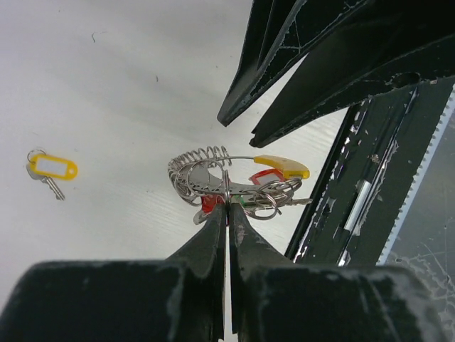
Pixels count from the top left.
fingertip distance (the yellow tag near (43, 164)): 25.6 cm.
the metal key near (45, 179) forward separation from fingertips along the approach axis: 10.8 cm.
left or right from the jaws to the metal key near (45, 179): Left.
